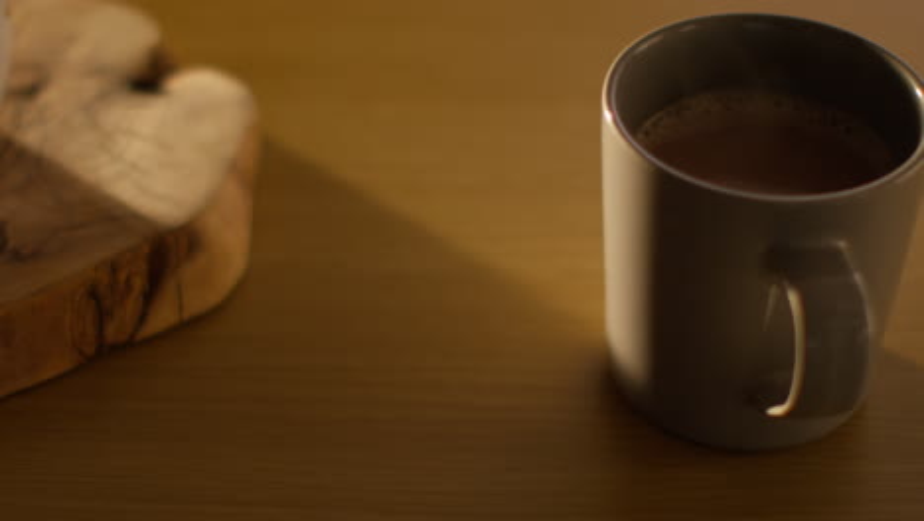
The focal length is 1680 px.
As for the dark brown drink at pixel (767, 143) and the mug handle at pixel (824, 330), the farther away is the dark brown drink.
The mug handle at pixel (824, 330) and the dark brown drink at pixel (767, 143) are 9 cm apart.
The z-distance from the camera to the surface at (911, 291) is 56 cm.
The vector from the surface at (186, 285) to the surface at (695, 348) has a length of 17 cm.
